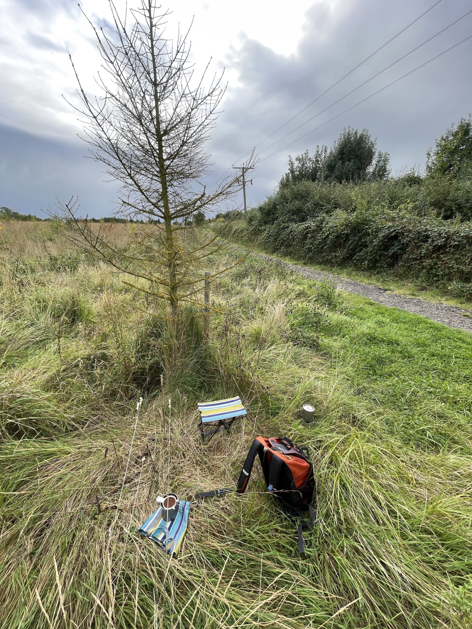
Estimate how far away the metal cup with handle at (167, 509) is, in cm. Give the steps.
Endpoints: (165, 494), (174, 519)
Actual span: about 16.2 cm
Span in pixels = sqrt((174 - 165)^2 + (519 - 494)^2) = 27 px
Focal length: about 240 px
Depth = focal length * actual span / span in pixels = 240 * 16.2 / 27 = 144.0 cm
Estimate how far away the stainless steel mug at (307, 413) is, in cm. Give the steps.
Endpoints: (308, 404), (308, 423)
Actual span: about 17.0 cm
Span in pixels = 423 - 404 = 19 px
Depth = focal length * actual span / span in pixels = 240 * 17.0 / 19 = 214.7 cm
